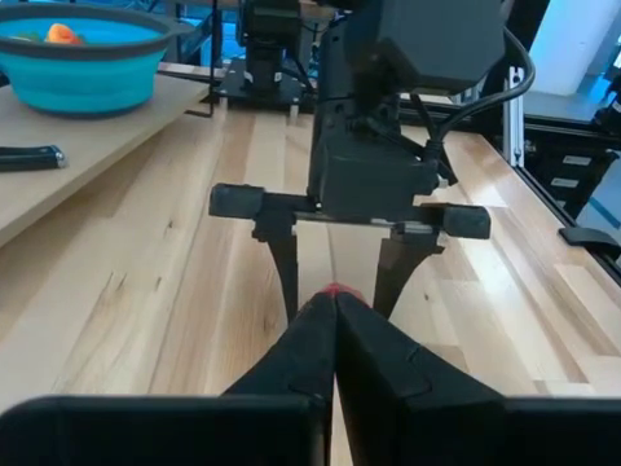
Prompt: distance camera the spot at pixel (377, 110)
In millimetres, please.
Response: It's about 249 millimetres away.

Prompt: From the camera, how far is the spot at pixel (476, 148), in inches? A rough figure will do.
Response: It's about 25 inches away.

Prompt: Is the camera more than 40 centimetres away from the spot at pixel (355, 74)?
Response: no

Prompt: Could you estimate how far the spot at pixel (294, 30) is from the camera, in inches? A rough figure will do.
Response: Close to 23 inches.

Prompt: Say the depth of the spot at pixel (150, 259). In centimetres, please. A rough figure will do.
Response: Close to 34 centimetres.

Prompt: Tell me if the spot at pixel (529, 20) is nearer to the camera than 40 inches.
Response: yes

